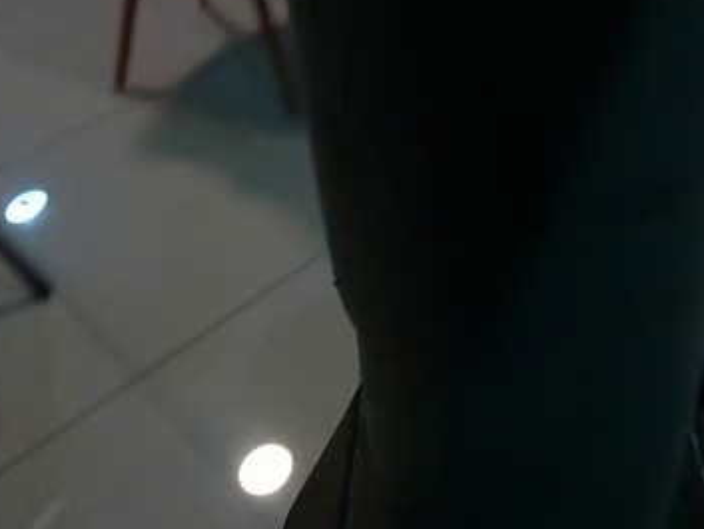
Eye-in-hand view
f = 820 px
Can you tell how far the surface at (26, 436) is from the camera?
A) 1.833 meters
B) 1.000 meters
B
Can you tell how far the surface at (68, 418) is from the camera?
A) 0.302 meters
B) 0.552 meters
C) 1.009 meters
C
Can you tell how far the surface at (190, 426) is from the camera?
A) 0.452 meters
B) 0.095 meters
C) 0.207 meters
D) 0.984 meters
D
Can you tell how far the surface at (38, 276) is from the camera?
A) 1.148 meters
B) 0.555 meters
A
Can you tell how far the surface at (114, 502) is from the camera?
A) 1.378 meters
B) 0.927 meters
B
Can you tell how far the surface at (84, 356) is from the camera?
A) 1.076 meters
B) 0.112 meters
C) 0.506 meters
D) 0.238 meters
A
